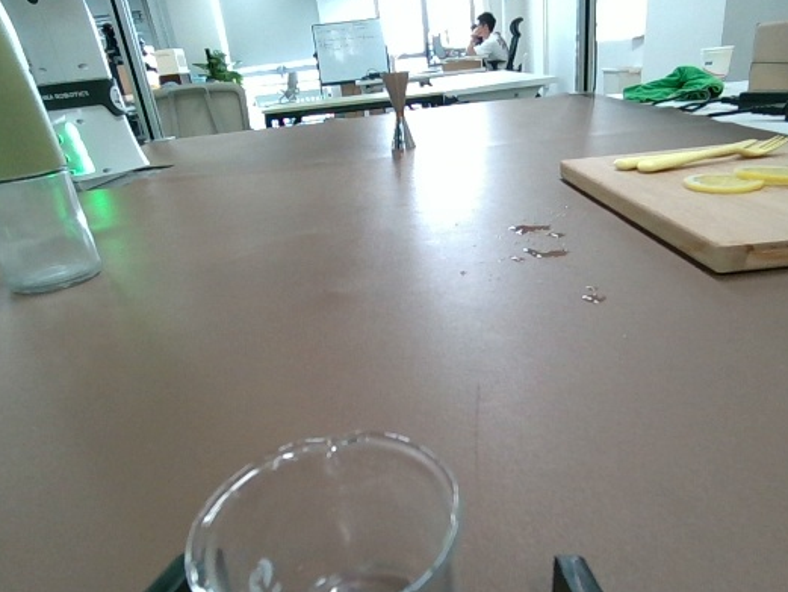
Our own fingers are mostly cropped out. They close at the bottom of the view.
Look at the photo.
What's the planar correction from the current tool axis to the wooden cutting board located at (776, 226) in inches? Aligning the claw with the wooden cutting board located at (776, 226) in the tool frame takes 8.9 inches to the right and 4.6 inches up.
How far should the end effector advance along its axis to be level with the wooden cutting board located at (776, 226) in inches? The forward offset of the wooden cutting board located at (776, 226) from the gripper's fingertips along the approach axis is 8.0 inches.
